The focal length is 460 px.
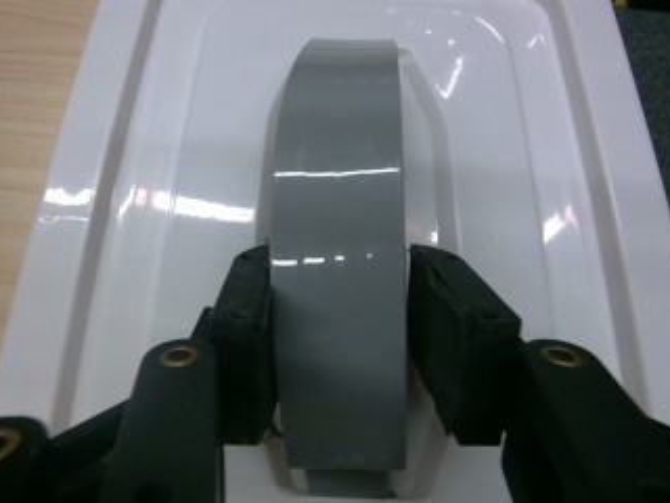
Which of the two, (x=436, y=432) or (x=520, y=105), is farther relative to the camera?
(x=520, y=105)

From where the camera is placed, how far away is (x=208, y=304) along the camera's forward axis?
11.4cm

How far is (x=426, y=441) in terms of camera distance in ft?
0.310

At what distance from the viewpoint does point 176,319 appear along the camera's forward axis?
113 mm

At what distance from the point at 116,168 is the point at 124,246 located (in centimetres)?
2.4

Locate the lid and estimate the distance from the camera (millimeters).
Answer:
(122, 210), 123 millimeters

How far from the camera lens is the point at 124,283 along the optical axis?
115mm

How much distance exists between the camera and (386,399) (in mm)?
81

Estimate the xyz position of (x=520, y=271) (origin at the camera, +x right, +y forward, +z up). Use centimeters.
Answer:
(5.0, 12.5, -0.5)

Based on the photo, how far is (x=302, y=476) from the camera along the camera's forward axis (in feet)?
0.295

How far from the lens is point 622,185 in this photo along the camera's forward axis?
13.2 cm

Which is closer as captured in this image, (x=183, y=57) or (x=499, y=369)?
(x=499, y=369)

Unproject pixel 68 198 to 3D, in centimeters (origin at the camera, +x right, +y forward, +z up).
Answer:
(-7.4, 12.1, 1.5)

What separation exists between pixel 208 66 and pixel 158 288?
0.074 metres

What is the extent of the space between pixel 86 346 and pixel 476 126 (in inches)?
4.98

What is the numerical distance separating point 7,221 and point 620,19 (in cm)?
122.2

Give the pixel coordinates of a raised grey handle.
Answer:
[338, 177]

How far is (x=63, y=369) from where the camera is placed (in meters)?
0.105

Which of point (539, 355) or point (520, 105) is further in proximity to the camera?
point (520, 105)
